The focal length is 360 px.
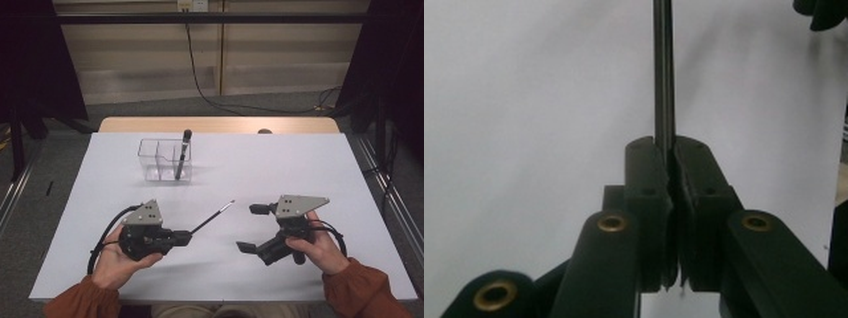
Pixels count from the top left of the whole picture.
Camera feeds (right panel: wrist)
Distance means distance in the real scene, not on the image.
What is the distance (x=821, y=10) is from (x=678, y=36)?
178 millimetres

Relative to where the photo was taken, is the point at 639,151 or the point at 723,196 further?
the point at 639,151

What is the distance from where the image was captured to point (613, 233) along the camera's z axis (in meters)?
0.070

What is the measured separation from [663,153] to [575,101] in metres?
0.144

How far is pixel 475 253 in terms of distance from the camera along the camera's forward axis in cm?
17.2

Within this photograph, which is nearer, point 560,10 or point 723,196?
point 723,196

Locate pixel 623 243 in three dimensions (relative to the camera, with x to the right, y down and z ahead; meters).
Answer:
(-0.003, 0.016, 0.068)

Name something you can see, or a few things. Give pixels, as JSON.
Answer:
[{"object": "brush handle", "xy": [661, 46]}]

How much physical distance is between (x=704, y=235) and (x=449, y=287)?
136mm

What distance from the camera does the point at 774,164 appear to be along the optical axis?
0.239 metres

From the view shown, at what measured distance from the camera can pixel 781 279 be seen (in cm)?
5.8

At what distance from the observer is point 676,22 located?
326mm

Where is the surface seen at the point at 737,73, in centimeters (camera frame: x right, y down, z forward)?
(8.4, -7.2, 29.3)

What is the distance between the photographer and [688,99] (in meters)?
0.265

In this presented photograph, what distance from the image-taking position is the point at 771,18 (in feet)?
1.167

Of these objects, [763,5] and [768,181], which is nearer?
[768,181]

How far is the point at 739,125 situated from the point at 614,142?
0.093 meters

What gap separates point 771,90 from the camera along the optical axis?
285 millimetres
